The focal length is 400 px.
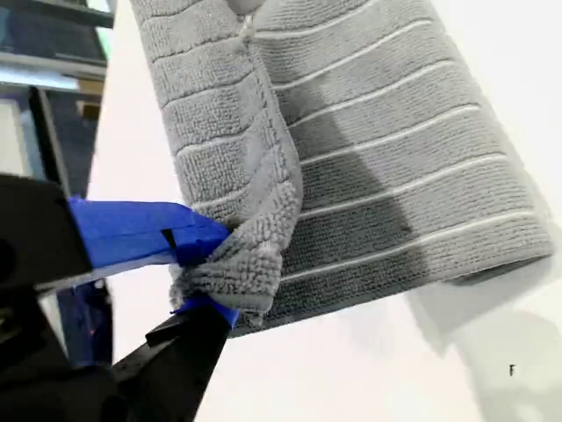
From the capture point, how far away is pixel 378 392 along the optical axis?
242 mm

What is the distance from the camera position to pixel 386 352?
0.23 metres

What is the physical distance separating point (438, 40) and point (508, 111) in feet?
0.16

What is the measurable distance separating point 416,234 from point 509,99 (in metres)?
0.08

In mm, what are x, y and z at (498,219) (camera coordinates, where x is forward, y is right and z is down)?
(161, 87, 4)

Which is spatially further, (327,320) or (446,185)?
(327,320)

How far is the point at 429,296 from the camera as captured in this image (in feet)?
0.69

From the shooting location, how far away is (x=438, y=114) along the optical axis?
0.591 feet

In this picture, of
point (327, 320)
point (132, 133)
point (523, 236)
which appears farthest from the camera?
point (132, 133)

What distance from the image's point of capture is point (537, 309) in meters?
0.18

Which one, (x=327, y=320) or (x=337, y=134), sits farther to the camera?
(x=327, y=320)

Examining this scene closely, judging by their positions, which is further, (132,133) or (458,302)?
(132,133)

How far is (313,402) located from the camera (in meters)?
0.29

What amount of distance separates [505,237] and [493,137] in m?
0.04

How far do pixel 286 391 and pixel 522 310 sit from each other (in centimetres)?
19.5

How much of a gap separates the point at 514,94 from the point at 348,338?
0.551 ft

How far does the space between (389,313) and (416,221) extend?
8.4cm

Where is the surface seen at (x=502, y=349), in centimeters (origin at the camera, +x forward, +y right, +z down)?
(18.6, 10.2, 6.5)

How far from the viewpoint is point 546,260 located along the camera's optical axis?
171mm

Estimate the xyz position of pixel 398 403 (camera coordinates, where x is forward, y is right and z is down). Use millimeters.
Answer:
(232, 66, 112)

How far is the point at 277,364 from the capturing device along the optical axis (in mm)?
319

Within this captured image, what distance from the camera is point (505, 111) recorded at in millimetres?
182

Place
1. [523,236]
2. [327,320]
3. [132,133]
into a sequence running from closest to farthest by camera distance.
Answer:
1. [523,236]
2. [327,320]
3. [132,133]
